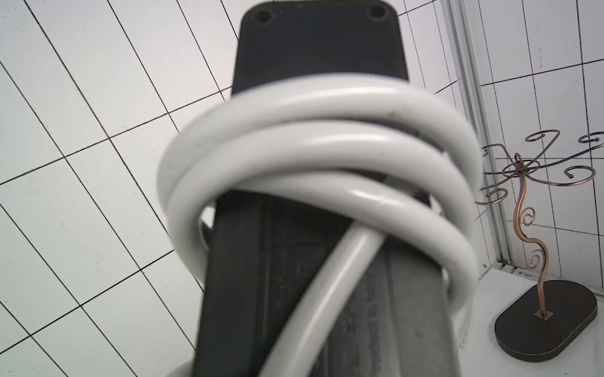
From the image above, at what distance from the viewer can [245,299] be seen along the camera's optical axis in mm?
65

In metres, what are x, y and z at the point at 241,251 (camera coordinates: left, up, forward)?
(0.013, -0.013, 0.070)

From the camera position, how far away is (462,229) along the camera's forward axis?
0.074 meters

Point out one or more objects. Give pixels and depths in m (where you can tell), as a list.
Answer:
- cord (318, 123)
- stand (546, 323): 0.557 m
- power strip (318, 43): 0.094 m

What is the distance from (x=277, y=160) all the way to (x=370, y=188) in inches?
0.77

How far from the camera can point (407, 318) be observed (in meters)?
0.061

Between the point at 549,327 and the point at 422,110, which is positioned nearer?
the point at 422,110

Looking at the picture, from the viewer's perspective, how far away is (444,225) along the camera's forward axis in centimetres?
6.6

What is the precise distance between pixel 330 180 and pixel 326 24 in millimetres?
55

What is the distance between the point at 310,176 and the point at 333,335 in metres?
0.030

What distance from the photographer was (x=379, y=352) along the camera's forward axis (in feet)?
0.193

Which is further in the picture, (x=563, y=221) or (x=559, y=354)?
(x=563, y=221)

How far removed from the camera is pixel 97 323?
425 mm

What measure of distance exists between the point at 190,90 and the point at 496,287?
74.0 cm

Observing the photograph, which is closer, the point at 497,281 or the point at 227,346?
the point at 227,346

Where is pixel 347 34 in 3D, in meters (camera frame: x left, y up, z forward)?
(-0.014, 0.042, 0.095)

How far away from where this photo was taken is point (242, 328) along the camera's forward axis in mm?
62

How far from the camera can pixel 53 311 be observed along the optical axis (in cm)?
40.3
